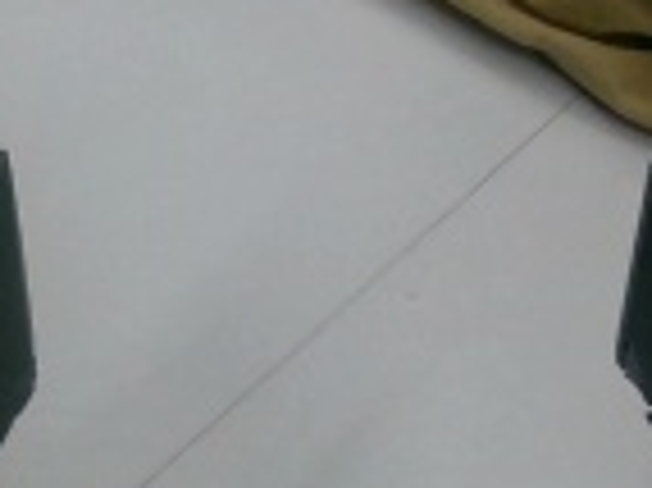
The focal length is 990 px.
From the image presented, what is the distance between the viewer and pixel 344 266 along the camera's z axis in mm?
217

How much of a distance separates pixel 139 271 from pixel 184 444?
4.1 centimetres

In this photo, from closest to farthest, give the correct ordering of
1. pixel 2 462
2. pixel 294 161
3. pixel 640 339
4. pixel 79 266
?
pixel 640 339
pixel 2 462
pixel 79 266
pixel 294 161

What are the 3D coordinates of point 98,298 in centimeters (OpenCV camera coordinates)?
(-4.7, 1.1, 20.3)

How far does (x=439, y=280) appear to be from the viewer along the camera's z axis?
8.62 inches

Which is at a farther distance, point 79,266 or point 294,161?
point 294,161

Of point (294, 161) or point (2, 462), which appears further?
point (294, 161)

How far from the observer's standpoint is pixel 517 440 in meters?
0.200

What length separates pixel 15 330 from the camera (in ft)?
0.354

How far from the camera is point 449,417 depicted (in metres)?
0.200

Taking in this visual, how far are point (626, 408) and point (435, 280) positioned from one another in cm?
4.8

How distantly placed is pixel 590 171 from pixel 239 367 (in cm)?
10.2

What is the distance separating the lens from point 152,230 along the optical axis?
214 millimetres

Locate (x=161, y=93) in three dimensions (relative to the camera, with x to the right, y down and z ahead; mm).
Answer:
(-39, -36, 237)

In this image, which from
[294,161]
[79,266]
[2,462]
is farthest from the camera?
[294,161]

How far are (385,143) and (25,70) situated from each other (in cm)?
8.7

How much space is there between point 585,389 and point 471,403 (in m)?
0.025

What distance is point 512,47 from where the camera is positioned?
0.868 feet

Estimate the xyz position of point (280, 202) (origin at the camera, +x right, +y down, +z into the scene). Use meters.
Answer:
(-0.011, -0.009, 0.224)

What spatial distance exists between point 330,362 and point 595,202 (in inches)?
3.12

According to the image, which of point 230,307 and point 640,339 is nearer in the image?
point 640,339

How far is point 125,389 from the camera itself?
0.628 feet

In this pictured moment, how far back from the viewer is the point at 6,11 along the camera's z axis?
245mm
